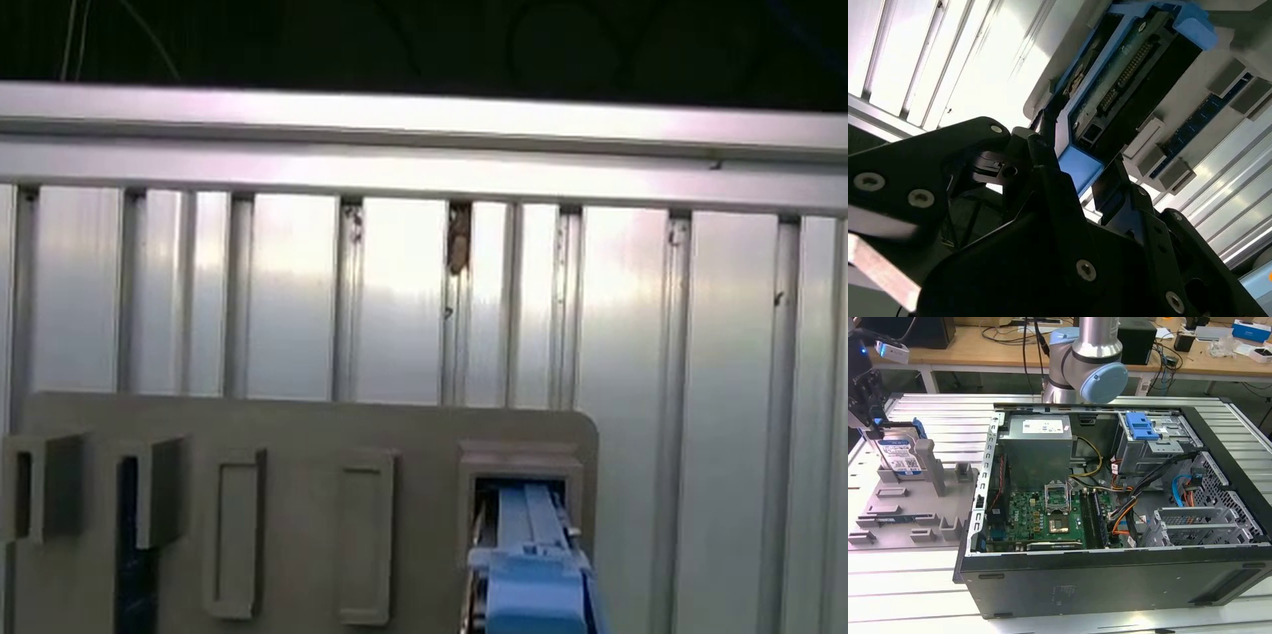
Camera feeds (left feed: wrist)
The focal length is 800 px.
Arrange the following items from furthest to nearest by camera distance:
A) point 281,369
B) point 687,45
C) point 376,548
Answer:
point 687,45, point 281,369, point 376,548

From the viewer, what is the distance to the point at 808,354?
0.279 metres

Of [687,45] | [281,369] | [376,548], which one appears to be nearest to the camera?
[376,548]

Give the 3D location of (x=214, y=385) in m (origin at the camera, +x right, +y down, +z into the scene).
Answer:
(-0.076, 0.025, 0.298)

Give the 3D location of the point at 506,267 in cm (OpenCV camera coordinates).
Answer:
(3.0, -1.8, 29.2)

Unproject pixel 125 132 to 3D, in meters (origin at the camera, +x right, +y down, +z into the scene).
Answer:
(-0.110, -0.068, 0.312)

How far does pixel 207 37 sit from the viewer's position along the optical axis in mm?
1192

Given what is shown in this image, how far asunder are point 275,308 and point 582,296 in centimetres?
11.2

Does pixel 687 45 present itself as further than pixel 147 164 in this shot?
Yes

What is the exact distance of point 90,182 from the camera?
0.310 m

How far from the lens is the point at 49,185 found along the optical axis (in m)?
0.311

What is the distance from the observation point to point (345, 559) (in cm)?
27.4

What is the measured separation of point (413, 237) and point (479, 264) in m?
0.026

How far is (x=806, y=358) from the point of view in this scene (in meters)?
0.279

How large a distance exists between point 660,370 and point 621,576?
7.7 cm

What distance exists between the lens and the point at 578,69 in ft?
3.727

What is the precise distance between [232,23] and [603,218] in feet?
3.391

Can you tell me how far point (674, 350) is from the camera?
0.286m

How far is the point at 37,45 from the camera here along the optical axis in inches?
48.06

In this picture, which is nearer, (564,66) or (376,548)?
(376,548)

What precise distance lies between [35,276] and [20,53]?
107.4 centimetres

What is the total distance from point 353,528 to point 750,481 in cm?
14.4
